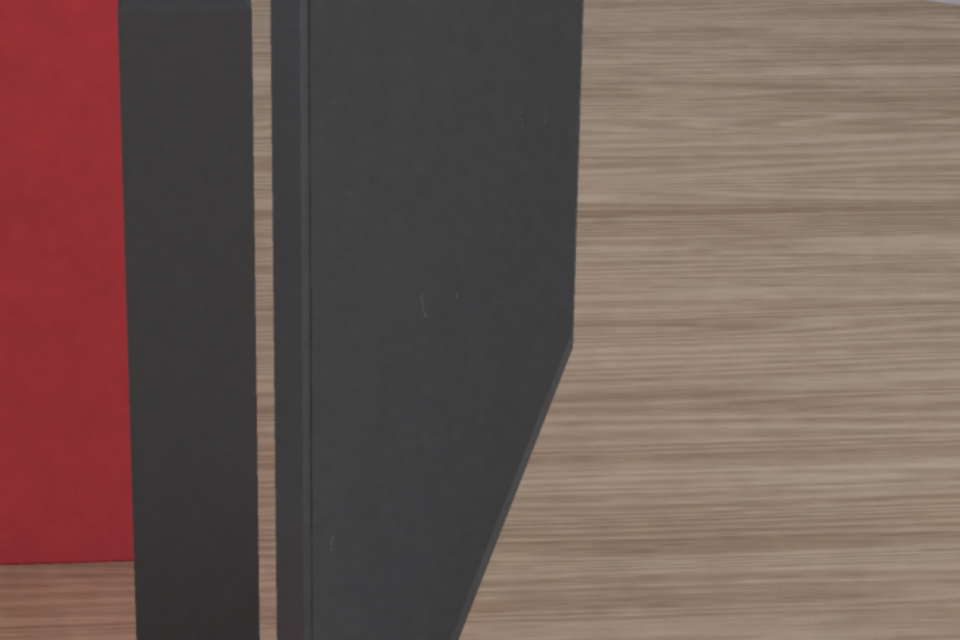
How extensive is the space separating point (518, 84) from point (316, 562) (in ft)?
1.15

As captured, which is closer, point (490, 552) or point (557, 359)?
point (490, 552)

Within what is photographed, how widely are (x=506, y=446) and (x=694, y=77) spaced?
3.06m

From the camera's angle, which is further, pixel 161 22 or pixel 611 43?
pixel 611 43

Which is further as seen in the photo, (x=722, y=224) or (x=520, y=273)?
(x=722, y=224)

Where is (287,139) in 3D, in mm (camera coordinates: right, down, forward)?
(-51, -48, 801)

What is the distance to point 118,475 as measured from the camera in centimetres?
278.5

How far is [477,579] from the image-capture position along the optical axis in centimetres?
117.1

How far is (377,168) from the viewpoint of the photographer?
2.967ft

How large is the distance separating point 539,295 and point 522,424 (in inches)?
2.27

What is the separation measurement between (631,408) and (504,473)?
6.437 ft

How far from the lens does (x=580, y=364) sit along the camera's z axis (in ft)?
10.76

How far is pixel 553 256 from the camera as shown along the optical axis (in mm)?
1307

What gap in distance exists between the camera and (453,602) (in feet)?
3.66

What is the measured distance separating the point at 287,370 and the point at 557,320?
1.699ft

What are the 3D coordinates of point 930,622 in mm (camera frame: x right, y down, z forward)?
(410, 275, 2738)

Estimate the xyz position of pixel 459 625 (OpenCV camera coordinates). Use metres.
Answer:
(-0.008, 0.115, 1.136)

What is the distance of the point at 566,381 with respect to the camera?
10.613ft

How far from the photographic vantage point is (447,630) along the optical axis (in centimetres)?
110.6

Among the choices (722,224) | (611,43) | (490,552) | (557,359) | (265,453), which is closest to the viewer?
(490,552)

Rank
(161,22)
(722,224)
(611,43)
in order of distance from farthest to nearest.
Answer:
(611,43), (722,224), (161,22)

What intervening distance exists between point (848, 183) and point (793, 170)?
8.1cm

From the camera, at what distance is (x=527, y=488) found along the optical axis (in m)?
2.99
